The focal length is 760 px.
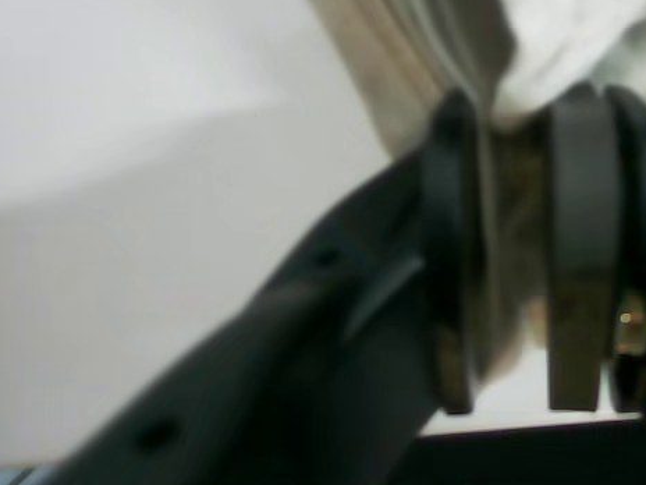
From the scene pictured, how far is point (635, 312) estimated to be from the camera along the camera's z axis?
0.292ft

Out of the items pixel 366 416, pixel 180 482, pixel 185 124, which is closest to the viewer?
pixel 180 482

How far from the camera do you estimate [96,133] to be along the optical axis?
175mm

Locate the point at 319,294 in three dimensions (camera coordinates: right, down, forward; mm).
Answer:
(0, 5, 84)

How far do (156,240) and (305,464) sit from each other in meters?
0.11

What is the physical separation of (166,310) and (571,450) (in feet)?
1.21

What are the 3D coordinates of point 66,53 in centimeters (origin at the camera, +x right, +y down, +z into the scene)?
(-4.9, -3.8, 16.8)

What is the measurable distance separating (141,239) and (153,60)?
0.135ft

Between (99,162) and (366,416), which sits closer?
(366,416)

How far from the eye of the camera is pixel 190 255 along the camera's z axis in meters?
0.18

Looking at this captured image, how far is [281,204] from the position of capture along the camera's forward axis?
0.17 meters

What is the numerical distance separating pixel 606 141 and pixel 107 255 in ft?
0.42

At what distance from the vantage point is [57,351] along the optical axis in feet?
0.68

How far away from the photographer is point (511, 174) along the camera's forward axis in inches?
4.17

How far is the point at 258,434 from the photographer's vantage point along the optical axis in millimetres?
70

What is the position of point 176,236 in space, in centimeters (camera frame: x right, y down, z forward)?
(-3.0, -0.2, 17.9)

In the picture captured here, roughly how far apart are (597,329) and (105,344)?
137 millimetres

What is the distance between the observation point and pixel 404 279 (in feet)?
0.29

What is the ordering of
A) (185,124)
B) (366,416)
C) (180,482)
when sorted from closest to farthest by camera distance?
(180,482), (366,416), (185,124)

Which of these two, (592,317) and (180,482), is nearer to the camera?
(180,482)

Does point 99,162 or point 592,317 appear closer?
point 592,317

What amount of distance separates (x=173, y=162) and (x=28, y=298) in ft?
0.18

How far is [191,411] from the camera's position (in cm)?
7.2
